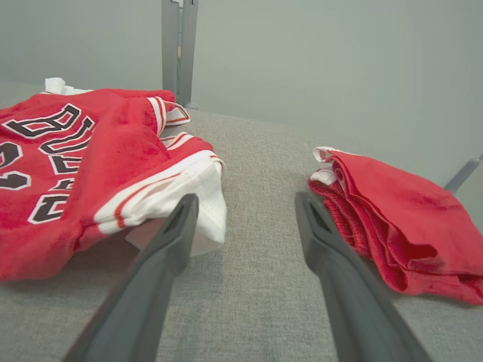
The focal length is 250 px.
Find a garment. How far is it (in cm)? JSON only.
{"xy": [404, 222], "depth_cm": 18.8}
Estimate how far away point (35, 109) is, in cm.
25.3
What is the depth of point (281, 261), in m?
0.199
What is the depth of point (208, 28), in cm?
56.6
